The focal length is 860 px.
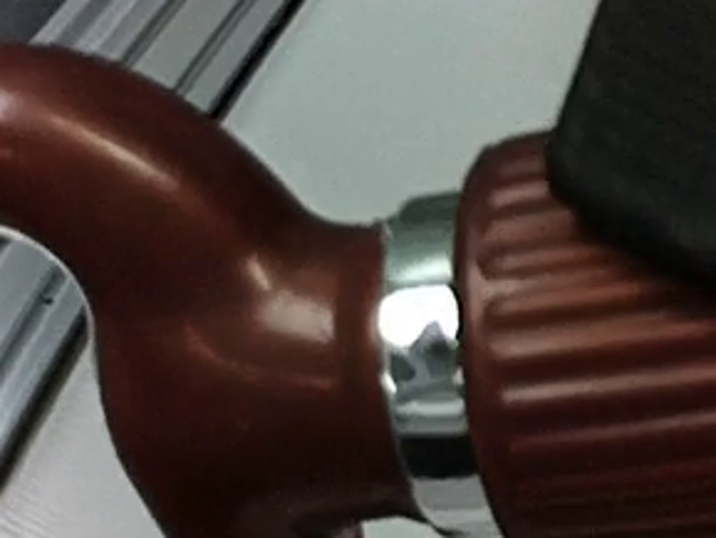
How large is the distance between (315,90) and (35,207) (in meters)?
0.371

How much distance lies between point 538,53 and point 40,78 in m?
0.459

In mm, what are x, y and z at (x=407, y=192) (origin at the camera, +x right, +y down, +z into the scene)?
(25, -38, 424)

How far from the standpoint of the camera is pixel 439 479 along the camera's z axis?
0.205 feet

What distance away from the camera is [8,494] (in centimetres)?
31.3

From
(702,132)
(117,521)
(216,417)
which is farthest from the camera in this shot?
(117,521)

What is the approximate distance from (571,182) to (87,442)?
1.034ft

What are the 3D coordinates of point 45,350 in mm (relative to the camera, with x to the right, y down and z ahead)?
(-127, 33, 331)

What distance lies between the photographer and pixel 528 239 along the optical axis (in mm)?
56

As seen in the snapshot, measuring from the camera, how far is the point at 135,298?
2.73 inches

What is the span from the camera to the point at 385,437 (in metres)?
0.064

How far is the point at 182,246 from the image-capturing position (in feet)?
0.222

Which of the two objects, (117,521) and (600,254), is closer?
(600,254)

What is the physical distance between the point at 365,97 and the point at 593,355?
0.398 metres

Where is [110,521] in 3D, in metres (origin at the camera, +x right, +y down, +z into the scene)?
(-0.100, 0.100, 0.323)

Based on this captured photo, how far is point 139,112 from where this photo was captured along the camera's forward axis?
2.75 inches

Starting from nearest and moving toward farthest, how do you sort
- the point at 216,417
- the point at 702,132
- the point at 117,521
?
the point at 702,132 < the point at 216,417 < the point at 117,521

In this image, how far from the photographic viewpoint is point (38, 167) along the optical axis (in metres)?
0.068

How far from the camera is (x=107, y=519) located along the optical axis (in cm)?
32.3

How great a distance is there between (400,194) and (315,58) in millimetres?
87

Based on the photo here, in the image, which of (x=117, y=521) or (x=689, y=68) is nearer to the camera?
(x=689, y=68)

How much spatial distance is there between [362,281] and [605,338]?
20mm
